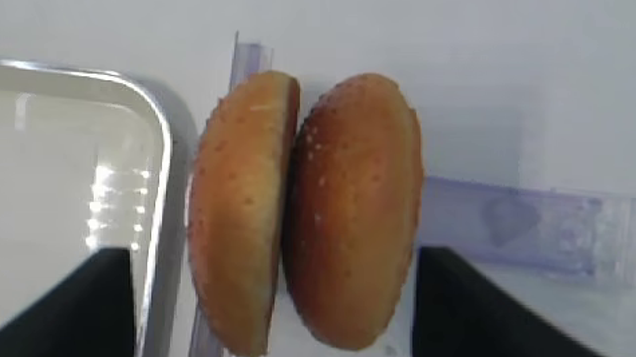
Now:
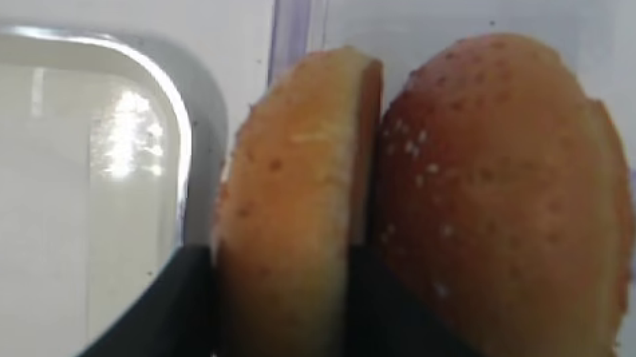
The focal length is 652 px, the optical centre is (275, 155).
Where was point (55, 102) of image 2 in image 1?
[74, 122]
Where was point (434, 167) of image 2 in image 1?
[319, 146]
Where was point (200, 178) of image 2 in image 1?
[176, 178]
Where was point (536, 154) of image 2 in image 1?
[370, 133]
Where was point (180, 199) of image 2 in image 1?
[160, 189]
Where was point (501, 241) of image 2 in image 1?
[349, 182]
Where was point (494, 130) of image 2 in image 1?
[350, 122]
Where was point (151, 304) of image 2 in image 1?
on the gripper
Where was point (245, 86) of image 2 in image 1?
hidden
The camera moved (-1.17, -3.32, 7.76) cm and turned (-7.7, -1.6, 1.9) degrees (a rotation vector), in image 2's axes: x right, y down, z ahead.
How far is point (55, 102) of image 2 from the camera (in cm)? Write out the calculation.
Match in image 1: (74, 122)
Lens distortion: small
Without the rotation = (74, 122) rotated by (7.7, 1.6, -1.9) degrees = (88, 40)
Disparity in y = 40 - 102 = -62 px
Pixels from centre = 40 - 155 = -115 px
Depth = (focal length * move down - pixels from centre * move ahead) / disparity = (652 * (-3.32) - (-115) * 7.76) / (-62) = (-2164.64 - (-892.4)) / (-62) = -1272.24 / (-62) = 20.5 cm
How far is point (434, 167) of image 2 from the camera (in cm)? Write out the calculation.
Match in image 1: (319, 146)
Lens distortion: small
Without the rotation = (319, 146) rotated by (7.7, 1.6, -1.9) degrees = (336, 56)
Disparity in y = 56 - 167 = -111 px
Pixels from centre = 56 - 155 = -99 px
Depth = (focal length * move down - pixels from centre * move ahead) / disparity = (652 * (-3.32) - (-99) * 7.76) / (-111) = (-2164.64 - (-768.24)) / (-111) = -1396.4 / (-111) = 12.6 cm
